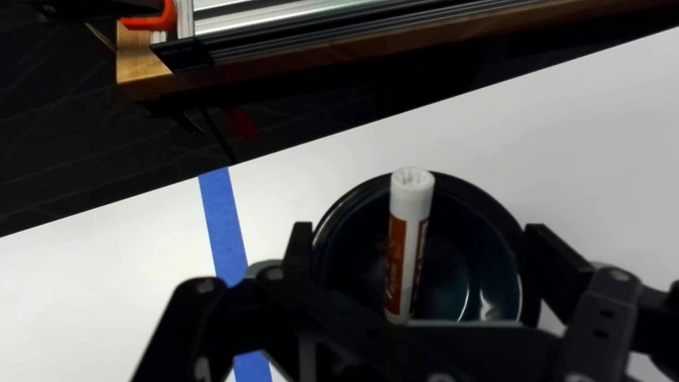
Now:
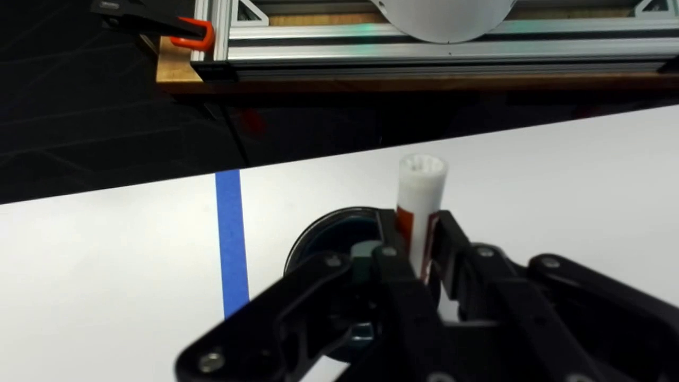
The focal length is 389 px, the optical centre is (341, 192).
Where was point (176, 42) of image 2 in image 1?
[129, 23]
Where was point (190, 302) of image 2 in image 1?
hidden
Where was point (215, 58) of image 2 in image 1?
[180, 36]
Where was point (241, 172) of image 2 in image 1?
[230, 170]
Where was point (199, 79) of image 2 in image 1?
[168, 71]
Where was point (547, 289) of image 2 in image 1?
on the gripper
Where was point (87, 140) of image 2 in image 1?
[81, 190]
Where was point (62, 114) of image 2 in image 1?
[53, 166]
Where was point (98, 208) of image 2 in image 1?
[59, 243]
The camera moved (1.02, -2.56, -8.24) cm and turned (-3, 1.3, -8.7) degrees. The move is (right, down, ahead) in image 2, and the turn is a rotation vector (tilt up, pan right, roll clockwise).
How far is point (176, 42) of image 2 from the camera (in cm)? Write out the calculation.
Match in image 1: (129, 23)
Lens distortion: small
With the camera's turn undone = (129, 23) rotated by (3, -1.3, 8.7) degrees = (142, -36)
Shift in y = -36 - 42 = -78 px
Pixels from centre = -36 - 192 = -228 px
Depth = (focal length * move down - pixels from centre * move ahead) / shift = (389 * (-2.56) - (-228) * (-8.24)) / (-78) = (-995.84 - 1878.72) / (-78) = -2874.56 / (-78) = 36.9 cm
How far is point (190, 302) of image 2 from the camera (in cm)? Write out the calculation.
Match in image 1: hidden, so can't triangulate
Depth ~ 35.2 cm
